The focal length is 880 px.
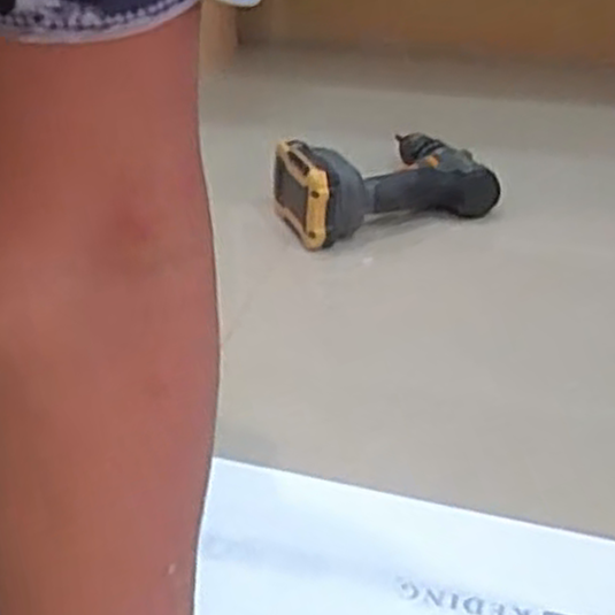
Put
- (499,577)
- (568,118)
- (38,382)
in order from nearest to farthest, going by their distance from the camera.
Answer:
(38,382), (499,577), (568,118)

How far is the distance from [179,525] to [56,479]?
0.044 metres

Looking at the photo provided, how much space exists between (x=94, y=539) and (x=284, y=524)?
0.276 m

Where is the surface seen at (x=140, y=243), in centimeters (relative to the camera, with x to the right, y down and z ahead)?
(-4.8, -1.9, 25.3)

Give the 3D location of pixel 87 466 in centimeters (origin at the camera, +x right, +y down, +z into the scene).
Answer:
(-6.3, 4.5, 26.0)

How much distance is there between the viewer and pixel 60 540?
0.869 ft

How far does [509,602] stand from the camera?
1.621ft

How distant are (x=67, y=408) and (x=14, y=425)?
0.052 feet

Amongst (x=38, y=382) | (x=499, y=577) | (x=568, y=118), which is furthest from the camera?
(x=568, y=118)

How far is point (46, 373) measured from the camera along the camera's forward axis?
252 millimetres

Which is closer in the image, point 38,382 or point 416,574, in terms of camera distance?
point 38,382

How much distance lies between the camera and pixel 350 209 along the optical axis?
84.1cm

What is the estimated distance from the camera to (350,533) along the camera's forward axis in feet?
1.735

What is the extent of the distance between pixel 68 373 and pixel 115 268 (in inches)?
1.28

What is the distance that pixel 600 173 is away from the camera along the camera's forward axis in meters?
1.263

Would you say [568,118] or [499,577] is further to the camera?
[568,118]

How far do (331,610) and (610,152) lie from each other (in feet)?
3.141

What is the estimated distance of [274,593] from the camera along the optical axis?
0.505 m

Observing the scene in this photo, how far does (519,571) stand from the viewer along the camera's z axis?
0.514m

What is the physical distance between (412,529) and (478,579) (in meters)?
0.048

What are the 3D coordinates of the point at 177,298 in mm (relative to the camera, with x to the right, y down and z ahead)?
(-39, -3, 266)

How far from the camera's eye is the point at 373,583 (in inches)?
20.02
